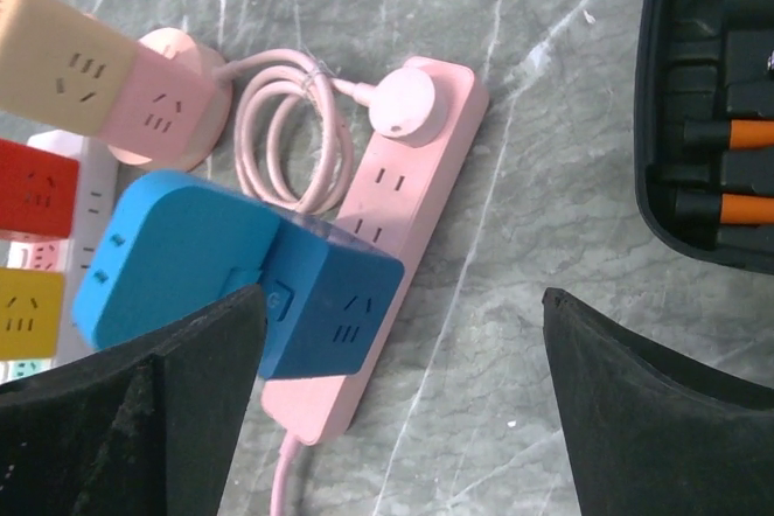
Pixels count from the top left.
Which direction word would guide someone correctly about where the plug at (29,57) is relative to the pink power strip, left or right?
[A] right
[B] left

[B] left

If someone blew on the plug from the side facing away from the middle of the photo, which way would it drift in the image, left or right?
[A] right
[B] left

[A] right

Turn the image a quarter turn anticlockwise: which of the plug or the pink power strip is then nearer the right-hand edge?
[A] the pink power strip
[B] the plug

[A] the pink power strip

